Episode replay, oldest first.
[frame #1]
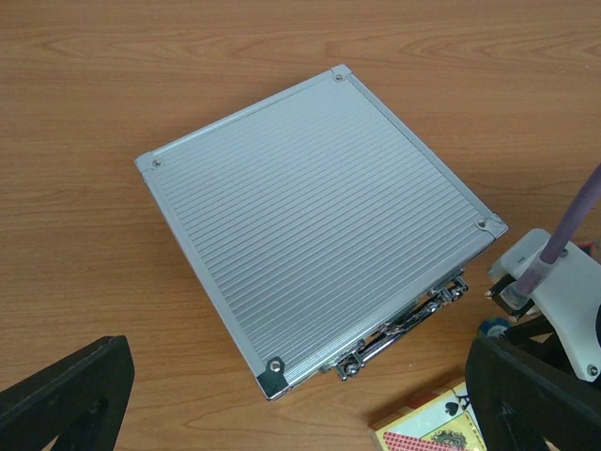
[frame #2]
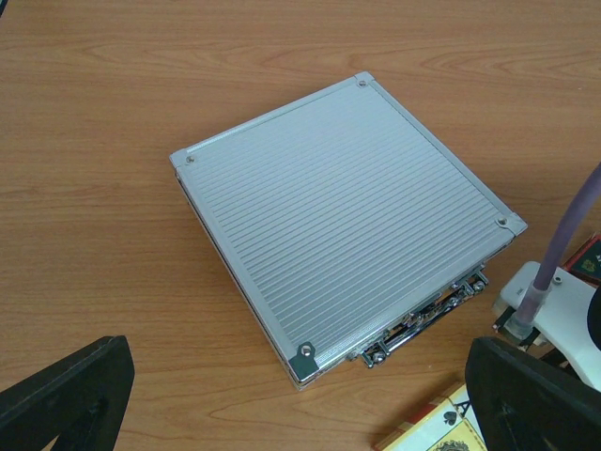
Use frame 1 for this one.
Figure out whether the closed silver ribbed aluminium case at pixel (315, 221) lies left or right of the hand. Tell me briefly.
For the closed silver ribbed aluminium case at pixel (315, 221), it's right.

